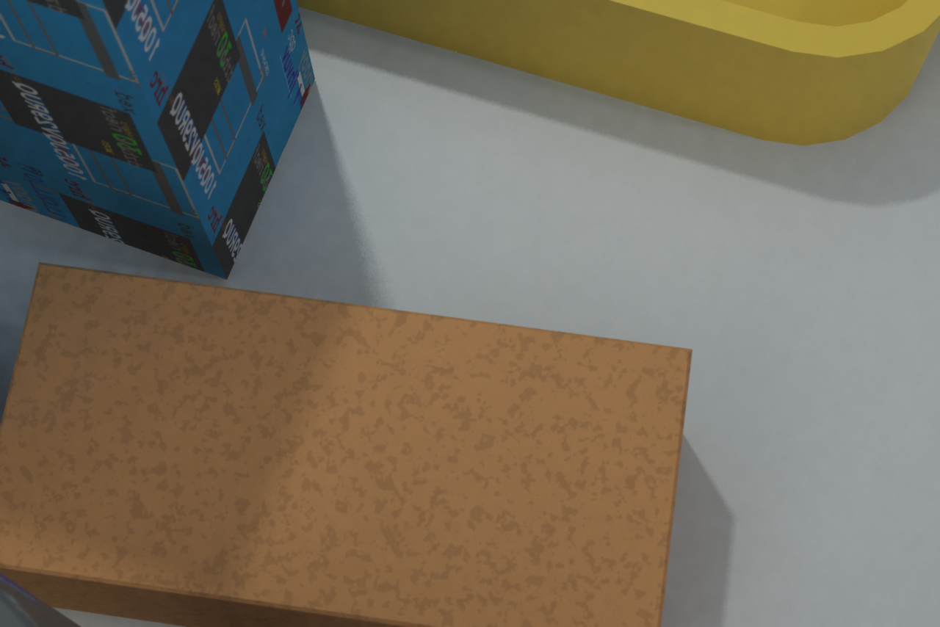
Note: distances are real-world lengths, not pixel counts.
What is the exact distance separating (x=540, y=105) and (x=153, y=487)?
0.151 metres

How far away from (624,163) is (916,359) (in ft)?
0.288

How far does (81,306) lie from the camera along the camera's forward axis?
39.8 cm

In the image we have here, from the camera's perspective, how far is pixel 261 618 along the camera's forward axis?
1.301ft

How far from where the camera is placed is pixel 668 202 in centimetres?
46.2

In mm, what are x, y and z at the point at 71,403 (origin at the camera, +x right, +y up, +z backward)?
(-86, -19, -391)

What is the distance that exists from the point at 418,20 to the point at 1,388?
0.140 metres

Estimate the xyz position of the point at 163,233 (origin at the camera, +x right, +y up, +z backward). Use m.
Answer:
(-0.074, 0.019, -0.439)

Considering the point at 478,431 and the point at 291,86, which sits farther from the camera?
the point at 291,86

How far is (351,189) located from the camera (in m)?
0.465

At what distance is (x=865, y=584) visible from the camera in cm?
43.0

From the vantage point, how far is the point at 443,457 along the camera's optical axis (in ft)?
1.265

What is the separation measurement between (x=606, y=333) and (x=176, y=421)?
0.381 ft

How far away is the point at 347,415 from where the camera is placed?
1.276 ft

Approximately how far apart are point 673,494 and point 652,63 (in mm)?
118

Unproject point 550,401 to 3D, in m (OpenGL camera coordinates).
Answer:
(0.017, -0.019, -0.389)

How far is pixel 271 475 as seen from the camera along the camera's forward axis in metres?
0.385

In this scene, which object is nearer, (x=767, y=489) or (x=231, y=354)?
(x=231, y=354)

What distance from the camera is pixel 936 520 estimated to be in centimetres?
43.5

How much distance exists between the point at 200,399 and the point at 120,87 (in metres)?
0.073
